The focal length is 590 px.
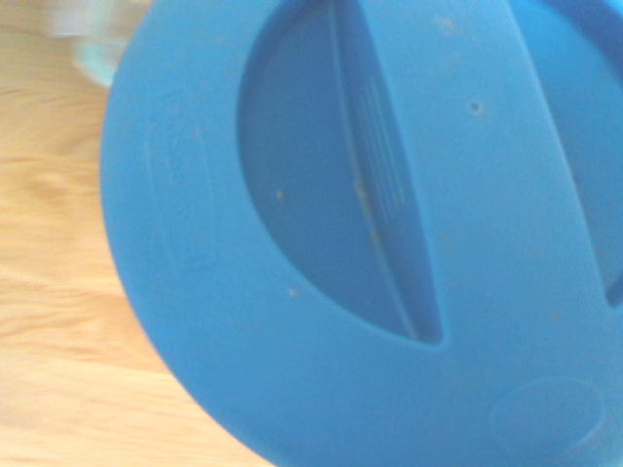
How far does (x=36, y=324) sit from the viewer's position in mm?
429

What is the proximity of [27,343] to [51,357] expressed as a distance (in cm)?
1.9

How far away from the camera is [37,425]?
0.415 meters

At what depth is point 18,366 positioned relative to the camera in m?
0.421

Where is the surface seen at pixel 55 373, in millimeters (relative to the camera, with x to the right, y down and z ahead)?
(-182, 103, 423)

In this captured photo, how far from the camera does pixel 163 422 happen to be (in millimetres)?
425

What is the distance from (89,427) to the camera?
419mm

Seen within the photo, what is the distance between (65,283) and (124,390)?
89 mm

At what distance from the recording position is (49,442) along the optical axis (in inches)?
16.27

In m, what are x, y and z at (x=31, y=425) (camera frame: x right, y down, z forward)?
(-0.195, 0.138, 0.414)

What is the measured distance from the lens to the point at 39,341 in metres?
0.427

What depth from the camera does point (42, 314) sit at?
1.413ft

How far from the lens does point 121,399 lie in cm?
42.5

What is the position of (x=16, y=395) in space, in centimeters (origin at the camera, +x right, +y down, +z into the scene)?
(-20.7, 11.7, 41.6)
